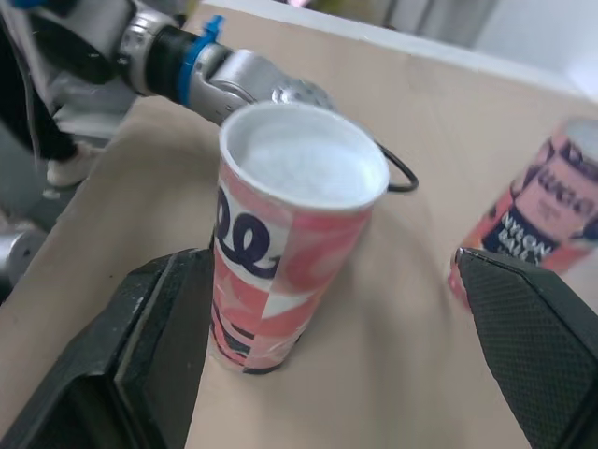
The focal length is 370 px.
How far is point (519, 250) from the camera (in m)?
0.25
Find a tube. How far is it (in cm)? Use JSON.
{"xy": [289, 243], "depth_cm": 13.8}
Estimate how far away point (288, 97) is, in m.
0.28
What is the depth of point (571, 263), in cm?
24.0
